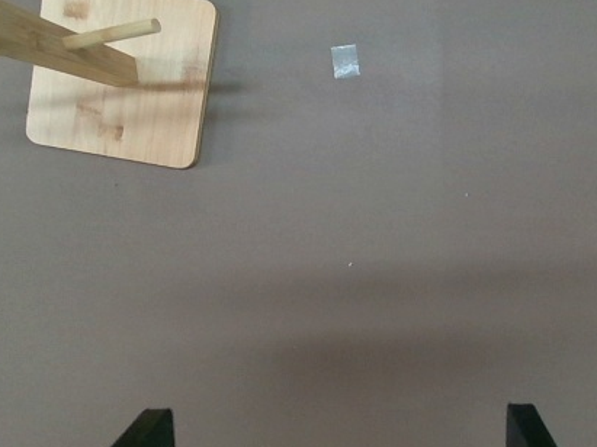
The small pale scrap, relative to the gripper: left side or right side? Return JSON.
Answer:
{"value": "left"}
I need the approach-axis distance from the fingertips to the small pale scrap. Give it in millimetres. Return JSON.
Answer:
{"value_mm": 385}
